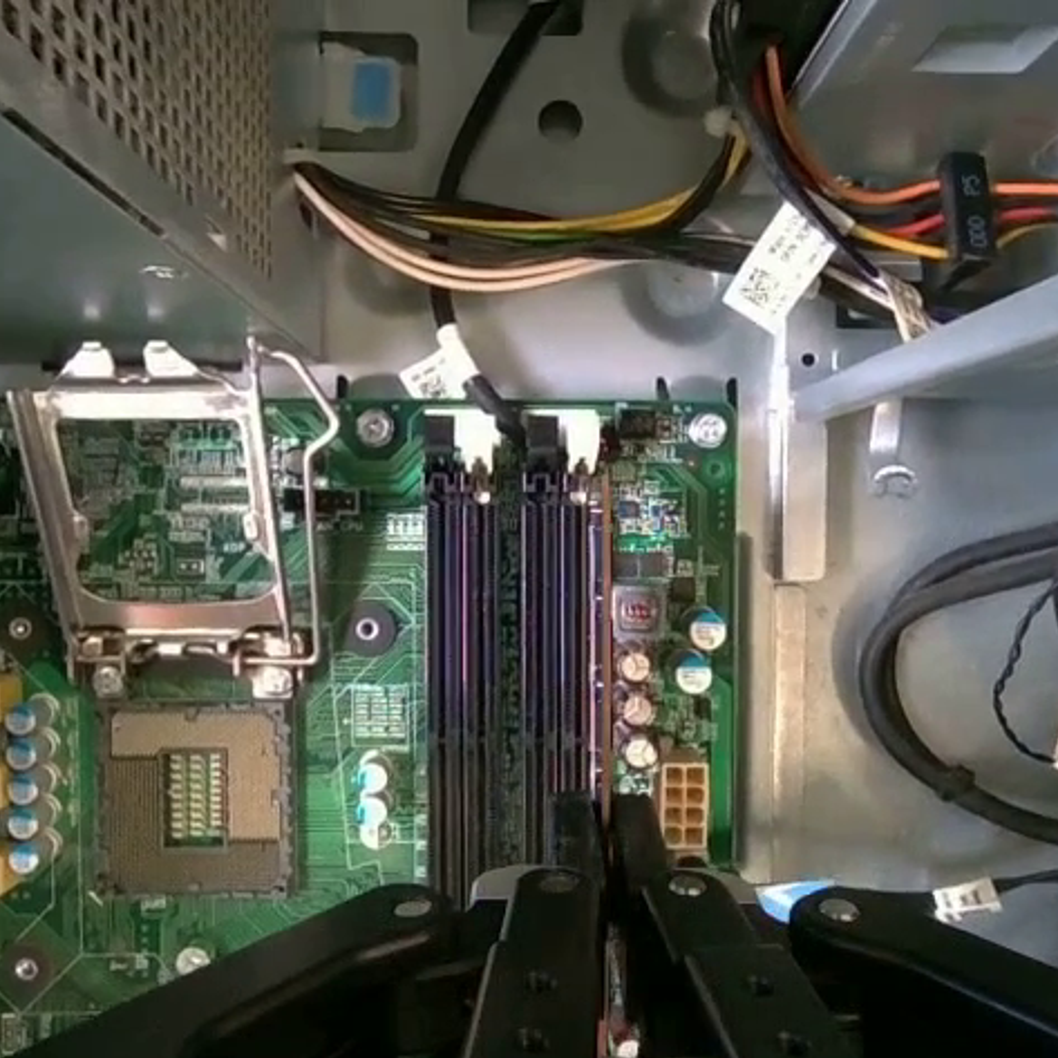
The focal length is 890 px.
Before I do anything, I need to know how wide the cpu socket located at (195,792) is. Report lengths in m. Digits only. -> 0.041
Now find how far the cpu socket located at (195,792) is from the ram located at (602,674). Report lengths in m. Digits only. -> 0.092
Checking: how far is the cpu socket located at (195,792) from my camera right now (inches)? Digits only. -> 7.5
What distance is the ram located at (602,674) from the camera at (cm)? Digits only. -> 18.5
